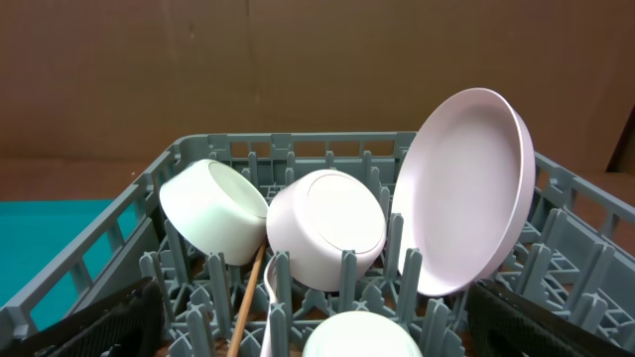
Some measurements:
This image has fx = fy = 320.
Is the gripper currently to the right of the dish rack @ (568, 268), so that it must move left? Yes or no? no
How far would the fingers have to move in a straight line to touch the small cup @ (212, 202)? around 21.1 cm
Could you estimate how far the dish rack is from the camera? around 34.1 cm
